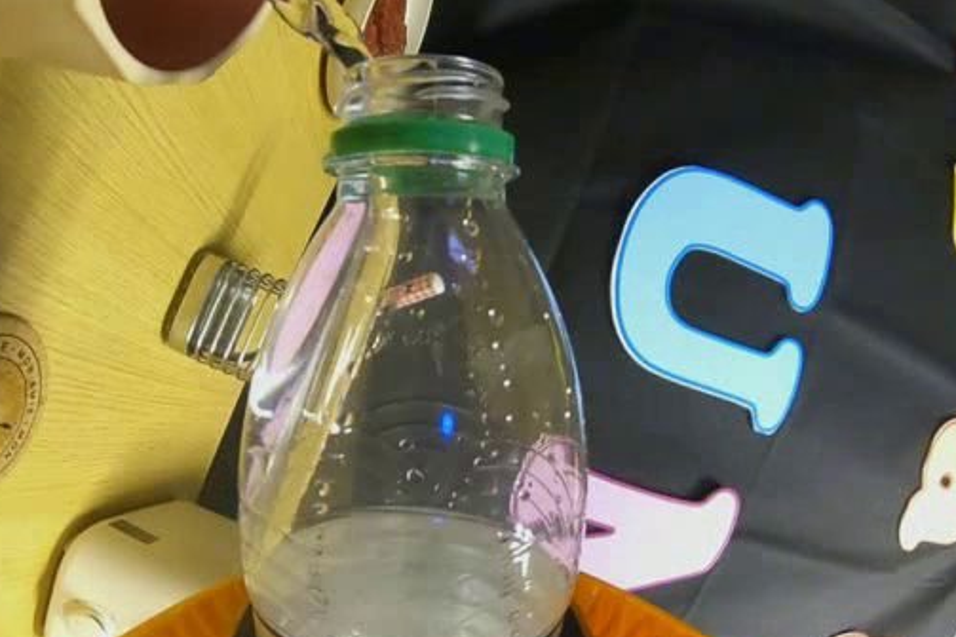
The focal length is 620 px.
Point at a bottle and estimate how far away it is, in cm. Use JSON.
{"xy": [409, 468], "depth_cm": 8.9}
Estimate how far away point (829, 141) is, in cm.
75.5
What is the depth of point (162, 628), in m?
0.099
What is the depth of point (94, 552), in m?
0.323
